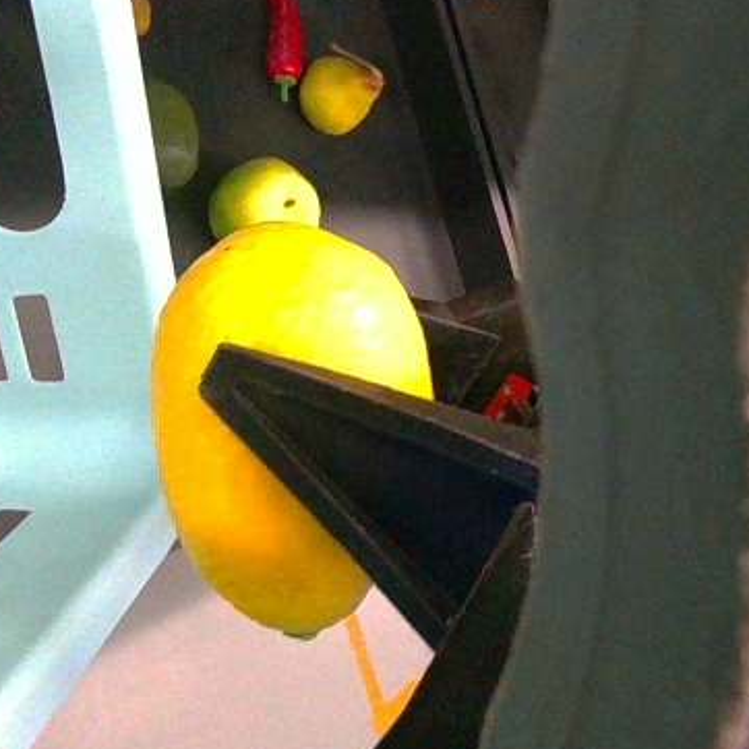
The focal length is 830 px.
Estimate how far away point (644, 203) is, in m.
0.064
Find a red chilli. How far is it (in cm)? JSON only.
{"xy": [276, 9], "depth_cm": 75.4}
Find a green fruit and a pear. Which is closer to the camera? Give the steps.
Green fruit: at (261, 195), depth ≈ 62.4 cm
Pear: at (338, 90), depth ≈ 75.8 cm
Depths: 62.4 < 75.8
Answer: green fruit
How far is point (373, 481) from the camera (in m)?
0.115
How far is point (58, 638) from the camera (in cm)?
20.0
